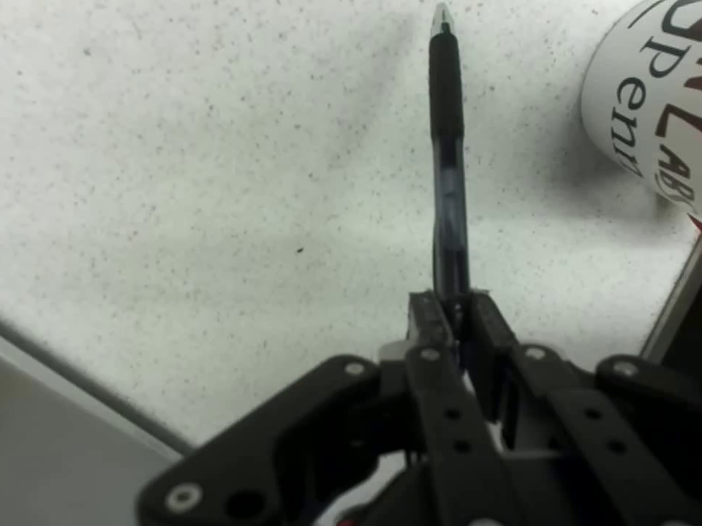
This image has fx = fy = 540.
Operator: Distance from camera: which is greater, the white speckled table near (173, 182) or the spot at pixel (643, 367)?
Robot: white speckled table near (173, 182)
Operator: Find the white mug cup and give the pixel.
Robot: (677, 95)
